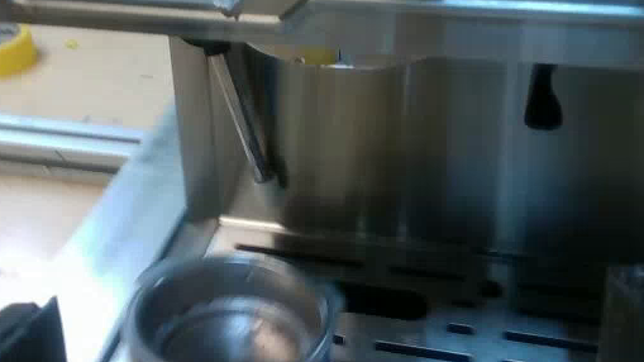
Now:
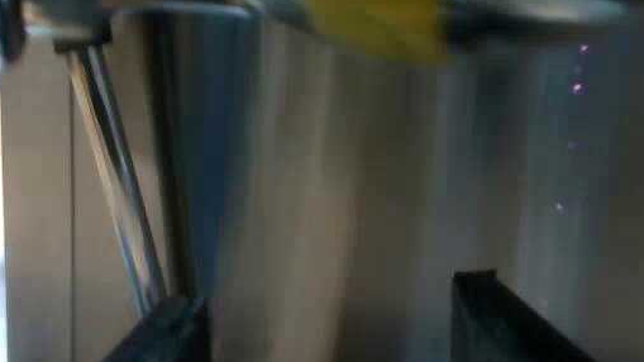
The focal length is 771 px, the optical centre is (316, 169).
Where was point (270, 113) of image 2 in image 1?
[307, 70]
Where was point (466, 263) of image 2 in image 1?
[408, 135]
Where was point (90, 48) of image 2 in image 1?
[221, 54]
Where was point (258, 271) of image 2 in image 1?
[308, 143]
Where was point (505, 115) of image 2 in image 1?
[419, 67]
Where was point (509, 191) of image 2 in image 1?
[424, 102]
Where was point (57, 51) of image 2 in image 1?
[204, 50]
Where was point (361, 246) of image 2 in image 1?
[357, 129]
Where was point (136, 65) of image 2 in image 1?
[240, 52]
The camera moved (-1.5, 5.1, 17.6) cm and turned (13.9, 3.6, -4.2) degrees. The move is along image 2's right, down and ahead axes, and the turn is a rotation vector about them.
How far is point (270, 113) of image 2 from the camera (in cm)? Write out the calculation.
In image 1: (307, 70)
Lens distortion: small
Corrected for the turn = (307, 70) rotated by (-13.9, -3.6, 4.2) degrees = (259, 256)
Disparity in y = 256 − 113 = 143 px
Pixels from centre = 256 − 169 = 87 px
Depth = (focal length × move down − pixels from centre × move ahead) / disparity = (771 × 5.1 − 87 × 17.6) / 143 = (3932.1 − 1531.2) / 143 = 2400.9 / 143 = 16.8 cm
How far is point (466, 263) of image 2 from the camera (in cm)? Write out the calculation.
In image 1: (408, 135)
Lens distortion: small
Corrected for the turn = (408, 135) rotated by (-13.9, -3.6, 4.2) degrees = (356, 329)
Disparity in x = 356 − 466 = -110 px
Pixels from centre = 356 − 316 = 40 px
Depth = (focal length × move right − pixels from centre × move ahead) / disparity = (771 × (-1.5) − 40 × 17.6) / (-110) = (-1156.5 − 704) / (-110) = -1860.5 / (-110) = 16.9 cm
